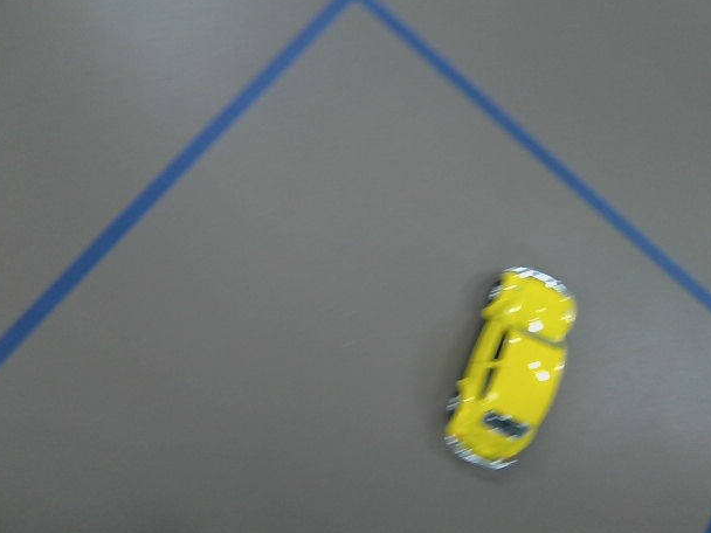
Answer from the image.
**Depth estimate for point (75,161), please. Give it in centimetres.**
29.2

**At what distance from the camera does point (449,69) appear, in centimetres?**
34.8

**Find the distance between point (333,28) and the camera. Give it in centimetres.**
33.5

**Depth-wise, point (56,400) or point (703,185): which comes first?**
point (56,400)

**Tell me the distance from the camera to point (582,393). Give it in centimetres.**
33.3

**Estimate how far point (56,400) lies from point (449,69) in the physical scene. Give it in centimetres.**
29.6

**Is point (346,430) out past 10 centimetres from the camera?**
Yes

